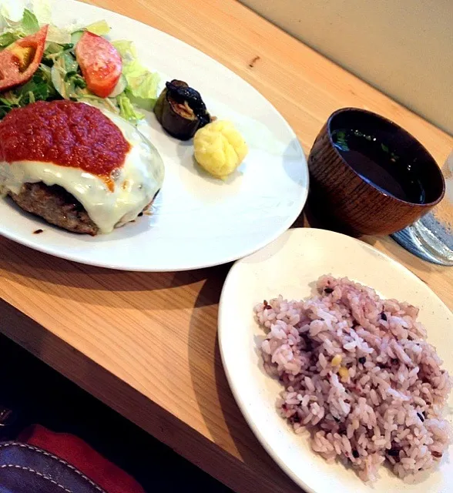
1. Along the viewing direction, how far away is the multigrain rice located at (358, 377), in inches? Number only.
20.9
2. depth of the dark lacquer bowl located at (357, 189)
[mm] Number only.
604
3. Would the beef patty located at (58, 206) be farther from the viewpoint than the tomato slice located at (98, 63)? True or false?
False.
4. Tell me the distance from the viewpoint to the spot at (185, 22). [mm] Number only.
778
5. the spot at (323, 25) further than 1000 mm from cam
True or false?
False.
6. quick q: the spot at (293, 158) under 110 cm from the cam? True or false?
True.
